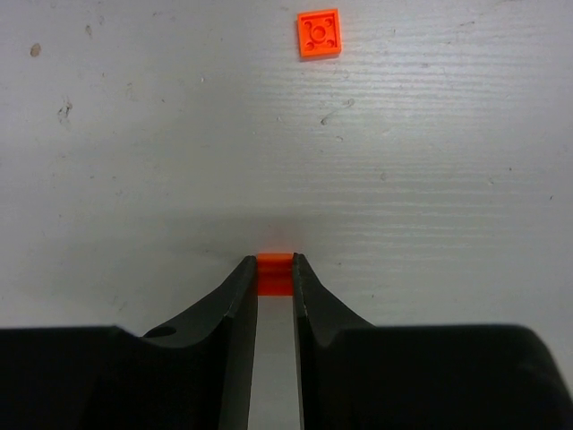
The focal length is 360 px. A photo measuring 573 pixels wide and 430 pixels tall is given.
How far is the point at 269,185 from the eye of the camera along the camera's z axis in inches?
5.89

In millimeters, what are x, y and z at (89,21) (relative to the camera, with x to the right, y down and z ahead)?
(-82, -81, 143)

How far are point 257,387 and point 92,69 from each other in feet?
0.514

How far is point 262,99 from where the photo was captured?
0.145m

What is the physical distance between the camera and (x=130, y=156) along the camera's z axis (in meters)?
0.150

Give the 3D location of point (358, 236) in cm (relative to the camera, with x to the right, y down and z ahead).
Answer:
(3.0, 0.8, 15.1)

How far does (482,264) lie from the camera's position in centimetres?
15.0

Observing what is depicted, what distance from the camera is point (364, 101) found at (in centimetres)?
14.3

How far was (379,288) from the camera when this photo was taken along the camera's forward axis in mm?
154

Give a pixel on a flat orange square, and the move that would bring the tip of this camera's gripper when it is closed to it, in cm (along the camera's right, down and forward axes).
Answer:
[319, 32], offset (1.7, -9.2, -1.1)

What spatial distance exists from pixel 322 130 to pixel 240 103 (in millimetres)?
36

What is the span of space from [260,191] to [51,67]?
0.102m

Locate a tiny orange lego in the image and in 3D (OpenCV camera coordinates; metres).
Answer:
(275, 273), at (-0.005, 0.024, 0.150)

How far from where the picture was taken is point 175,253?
6.11 inches

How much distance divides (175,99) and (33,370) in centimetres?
13.3

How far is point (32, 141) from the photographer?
0.496 ft
